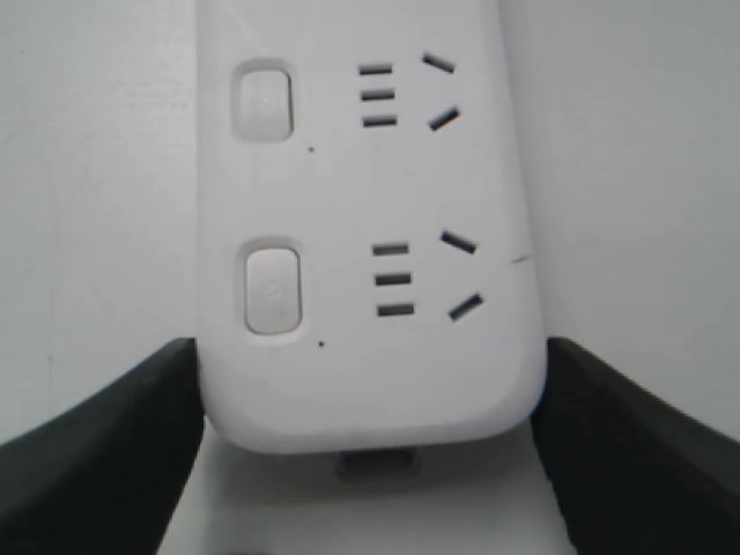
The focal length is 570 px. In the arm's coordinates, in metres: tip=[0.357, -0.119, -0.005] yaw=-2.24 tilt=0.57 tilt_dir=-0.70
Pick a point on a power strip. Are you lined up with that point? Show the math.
Power strip: pixel (371, 318)
Spot straight below the gripper: (375, 403)
Offset right in the picture ≈ 0.000 m
Offset up in the picture ≈ 0.016 m
Picture right, in the arm's axes = (cos(yaw), sin(yaw)) = (cos(-2.24), sin(-2.24)) = (-0.620, -0.784)
Picture up, in the arm's axes = (-sin(yaw), cos(yaw)) = (0.784, -0.620)
Move = offset right × picture right + offset up × picture up = 0.000 × (-0.620, -0.784) + 0.016 × (0.784, -0.620) = (0.013, -0.010) m
New position = tip + move = (0.357, -0.119) + (0.013, -0.010) = (0.370, -0.129) m
Distance to move = √(0.013² + (-0.010)²) = 0.016 m
Lined up (within 0.02 m)? 0.016 < 0.02, so yes
